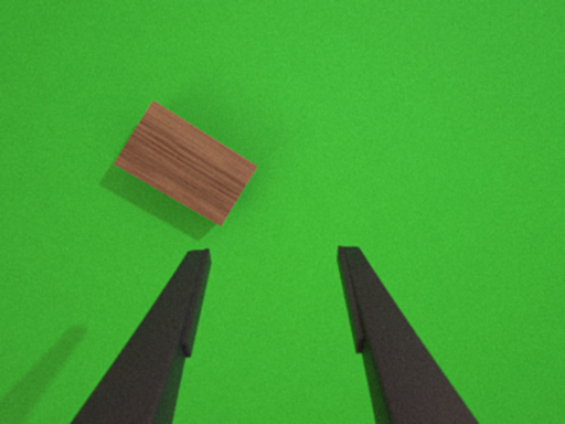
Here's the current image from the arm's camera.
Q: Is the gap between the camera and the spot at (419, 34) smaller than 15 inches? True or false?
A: true
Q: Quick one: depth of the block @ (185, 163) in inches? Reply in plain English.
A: The scene depth at the block @ (185, 163) is 7.4 inches.
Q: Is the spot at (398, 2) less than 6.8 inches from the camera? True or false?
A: false
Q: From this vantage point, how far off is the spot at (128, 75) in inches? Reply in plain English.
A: The distance from the camera to the spot at (128, 75) is 8.0 inches.
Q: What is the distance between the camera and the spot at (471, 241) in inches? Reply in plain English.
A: The range from the camera to the spot at (471, 241) is 9.8 inches.
